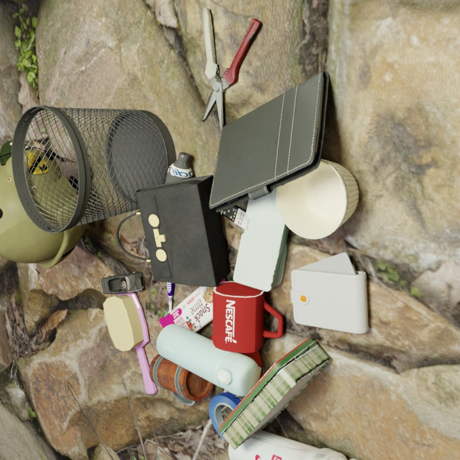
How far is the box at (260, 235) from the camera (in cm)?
92.0
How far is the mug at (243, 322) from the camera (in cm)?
97.4
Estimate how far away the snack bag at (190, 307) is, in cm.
109.6
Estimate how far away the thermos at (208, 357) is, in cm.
100.9
